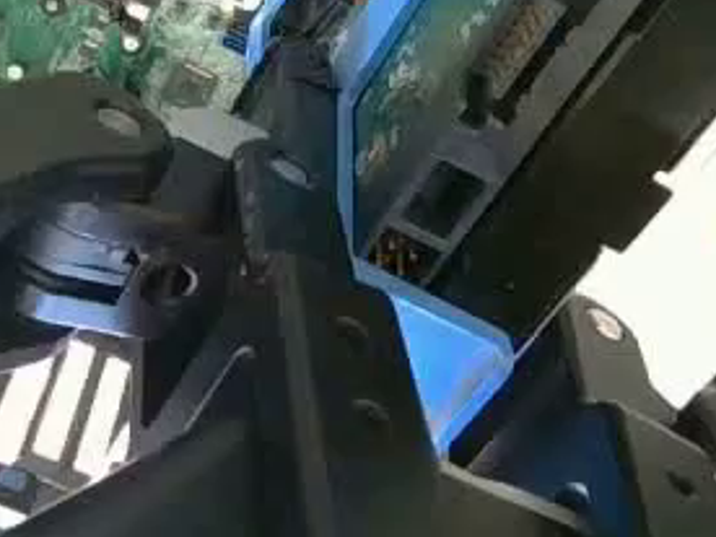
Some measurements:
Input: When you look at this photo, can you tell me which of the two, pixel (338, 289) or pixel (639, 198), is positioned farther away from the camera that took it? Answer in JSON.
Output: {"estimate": "pixel (639, 198)"}
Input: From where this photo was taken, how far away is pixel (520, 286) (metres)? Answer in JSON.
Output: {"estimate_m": 0.13}
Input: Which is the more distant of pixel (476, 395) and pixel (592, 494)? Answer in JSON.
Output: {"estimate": "pixel (476, 395)"}
